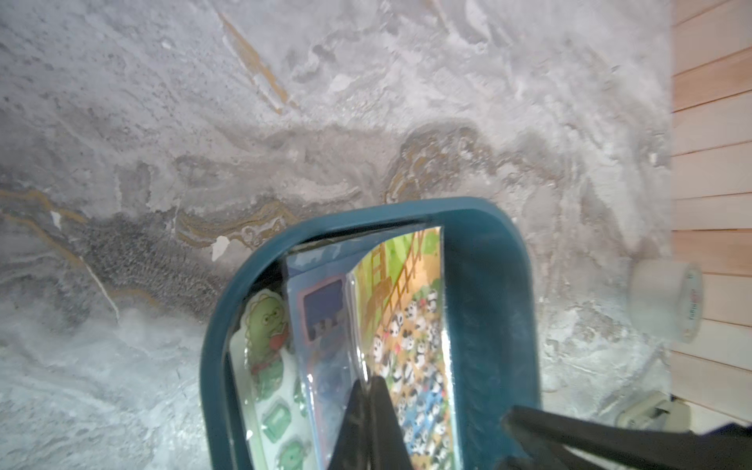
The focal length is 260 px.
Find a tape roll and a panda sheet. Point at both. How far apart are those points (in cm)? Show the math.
Tape roll: pixel (666, 300), depth: about 31.8 cm
Panda sheet: pixel (411, 325), depth: about 13.7 cm
Gap in the image plane: about 34.0 cm
Depth gap = 31.8 - 13.7 = 18.1 cm
Distance = sqrt(gap in the image plane^2 + depth gap^2) = sqrt(34.0^2 + 18.1^2) = 38.5 cm
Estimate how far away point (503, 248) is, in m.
0.151
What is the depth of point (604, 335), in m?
0.319
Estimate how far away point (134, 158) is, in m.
0.122
